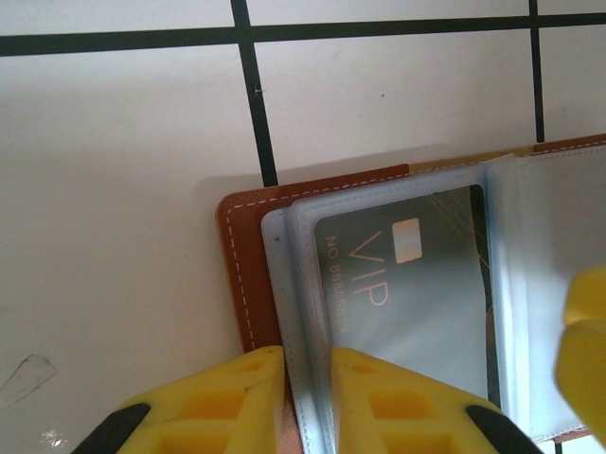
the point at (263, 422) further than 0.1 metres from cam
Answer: no
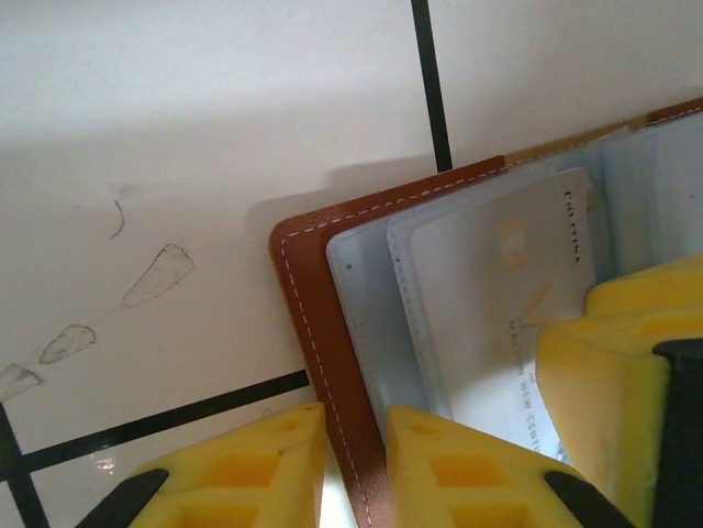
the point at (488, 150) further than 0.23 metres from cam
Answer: no
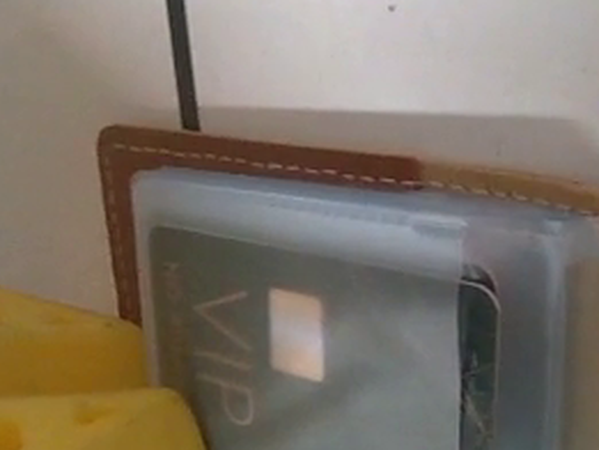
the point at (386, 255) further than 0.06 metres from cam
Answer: yes
